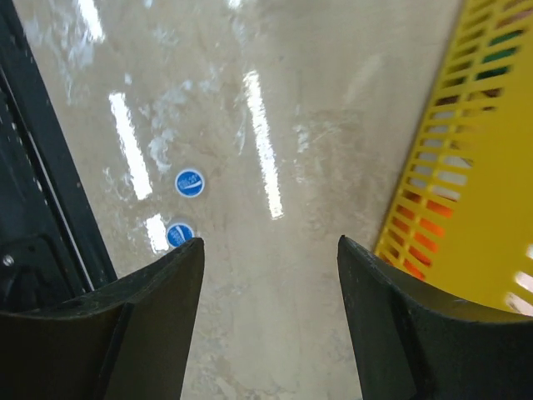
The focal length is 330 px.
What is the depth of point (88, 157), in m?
0.31
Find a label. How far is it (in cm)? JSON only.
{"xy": [189, 179], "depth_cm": 33.6}
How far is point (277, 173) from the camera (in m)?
0.35
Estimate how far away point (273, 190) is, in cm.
35.7
